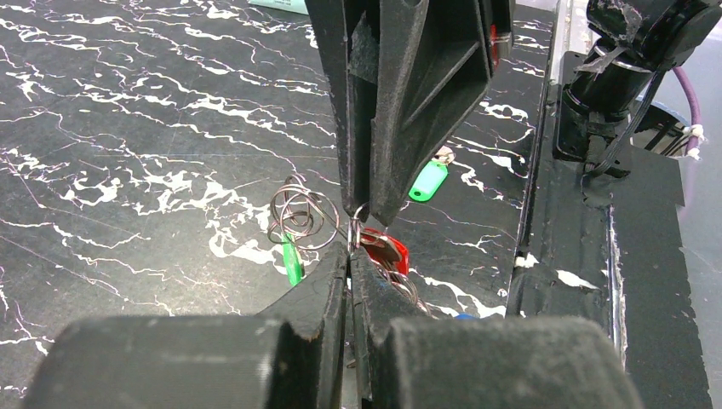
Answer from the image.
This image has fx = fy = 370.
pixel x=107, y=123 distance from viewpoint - 34.1 cm
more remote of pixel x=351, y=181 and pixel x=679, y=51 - Pixel x=679, y=51
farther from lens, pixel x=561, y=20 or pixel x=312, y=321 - Pixel x=561, y=20
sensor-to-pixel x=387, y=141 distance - 12.9 cm
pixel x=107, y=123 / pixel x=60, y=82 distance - 9.4 cm
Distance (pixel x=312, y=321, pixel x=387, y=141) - 7.6 cm
